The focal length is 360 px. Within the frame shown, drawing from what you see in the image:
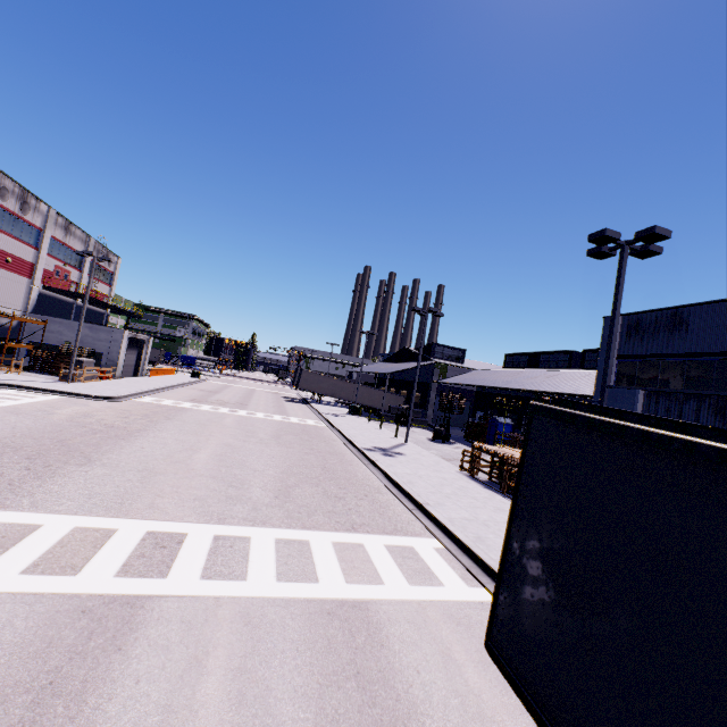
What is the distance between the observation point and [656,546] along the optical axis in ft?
8.38

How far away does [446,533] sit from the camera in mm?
10734

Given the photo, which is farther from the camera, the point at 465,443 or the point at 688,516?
the point at 465,443

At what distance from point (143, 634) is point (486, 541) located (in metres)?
8.40

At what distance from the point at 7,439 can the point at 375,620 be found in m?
14.4

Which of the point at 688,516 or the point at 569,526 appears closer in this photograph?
the point at 688,516

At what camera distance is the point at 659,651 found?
2424mm

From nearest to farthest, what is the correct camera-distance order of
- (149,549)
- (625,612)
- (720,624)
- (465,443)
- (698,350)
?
(720,624), (625,612), (149,549), (698,350), (465,443)

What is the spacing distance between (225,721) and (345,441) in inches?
782

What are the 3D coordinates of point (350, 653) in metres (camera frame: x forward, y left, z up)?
(5.51, 0.20, -4.40)

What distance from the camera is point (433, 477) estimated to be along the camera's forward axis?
1697 centimetres

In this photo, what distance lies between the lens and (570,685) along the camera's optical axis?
9.76ft

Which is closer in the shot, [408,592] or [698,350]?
[408,592]

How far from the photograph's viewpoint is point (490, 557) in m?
9.16

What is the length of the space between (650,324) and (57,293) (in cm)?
4985

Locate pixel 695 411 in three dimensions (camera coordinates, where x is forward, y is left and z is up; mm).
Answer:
(9164, -8377, -1217)

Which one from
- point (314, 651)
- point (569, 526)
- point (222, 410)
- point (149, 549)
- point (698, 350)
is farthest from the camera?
point (222, 410)

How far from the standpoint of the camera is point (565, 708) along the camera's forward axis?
118 inches

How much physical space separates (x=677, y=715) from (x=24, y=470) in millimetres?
14051

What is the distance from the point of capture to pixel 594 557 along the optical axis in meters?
2.97

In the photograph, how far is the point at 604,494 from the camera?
2.99 metres

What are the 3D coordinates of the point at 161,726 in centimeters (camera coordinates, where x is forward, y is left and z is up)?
(398, 221, -397)

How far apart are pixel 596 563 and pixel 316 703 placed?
399 cm
